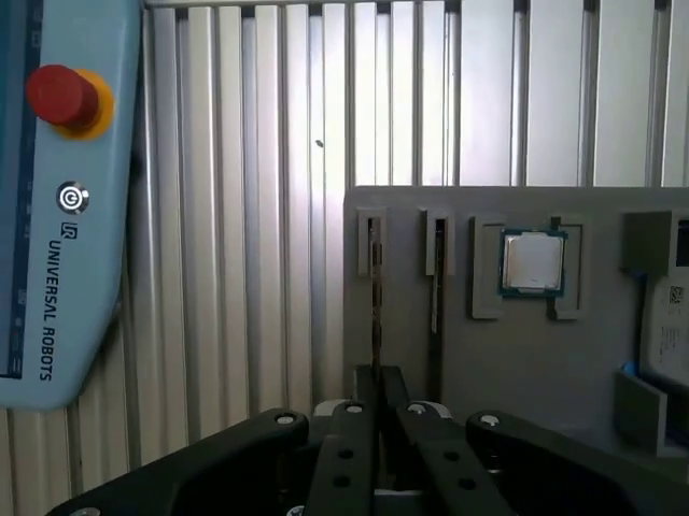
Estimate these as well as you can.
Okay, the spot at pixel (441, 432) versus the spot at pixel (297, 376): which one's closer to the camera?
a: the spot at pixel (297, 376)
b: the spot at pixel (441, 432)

b: the spot at pixel (441, 432)

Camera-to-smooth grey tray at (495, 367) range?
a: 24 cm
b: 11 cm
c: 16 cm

a: 24 cm

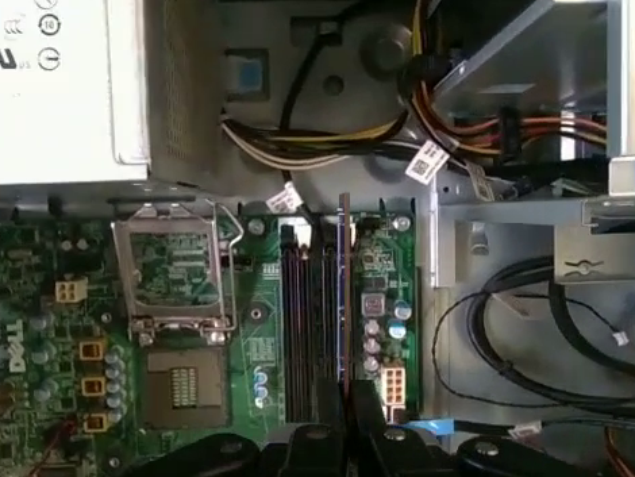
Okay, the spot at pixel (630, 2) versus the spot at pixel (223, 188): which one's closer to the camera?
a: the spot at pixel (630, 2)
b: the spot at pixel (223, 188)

a: the spot at pixel (630, 2)

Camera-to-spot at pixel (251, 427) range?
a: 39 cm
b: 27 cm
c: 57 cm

b: 27 cm

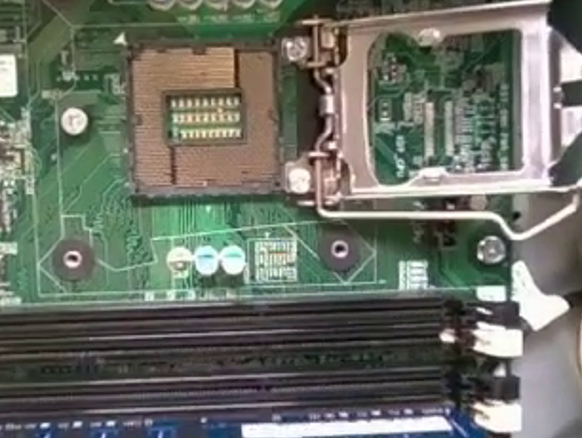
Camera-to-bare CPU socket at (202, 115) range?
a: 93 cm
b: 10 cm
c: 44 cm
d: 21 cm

d: 21 cm

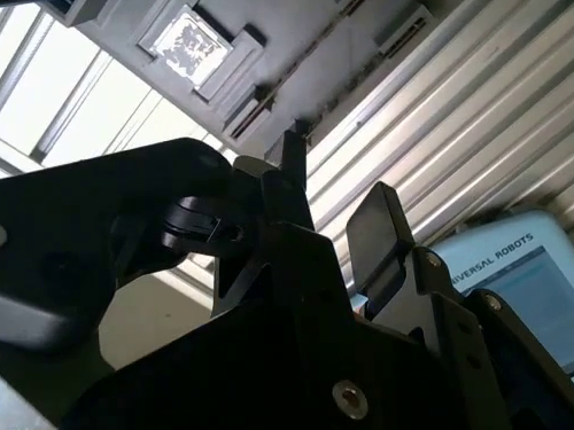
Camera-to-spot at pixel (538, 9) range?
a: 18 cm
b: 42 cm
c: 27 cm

c: 27 cm

